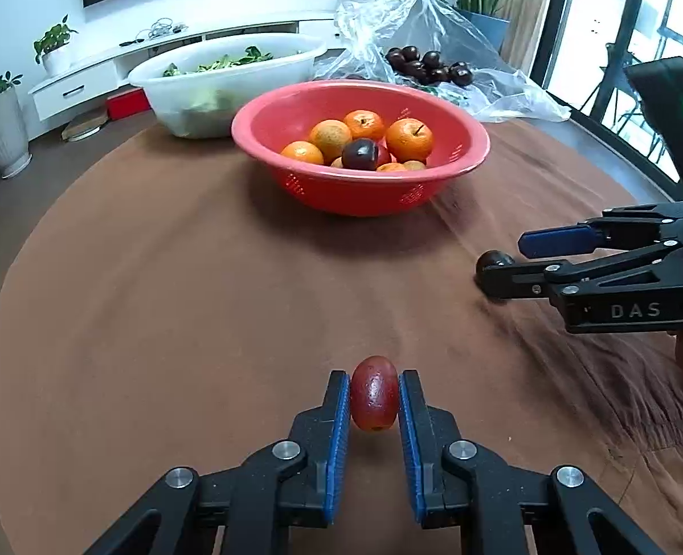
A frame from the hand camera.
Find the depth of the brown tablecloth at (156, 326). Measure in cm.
18.4 cm.
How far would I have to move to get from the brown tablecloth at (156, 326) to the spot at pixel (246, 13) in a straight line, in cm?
217.7 cm.
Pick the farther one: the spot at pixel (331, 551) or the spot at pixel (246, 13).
The spot at pixel (246, 13).
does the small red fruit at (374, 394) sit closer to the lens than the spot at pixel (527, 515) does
No.
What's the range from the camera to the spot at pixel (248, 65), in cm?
26.4 cm.
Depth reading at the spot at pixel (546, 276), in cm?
14.6 cm.
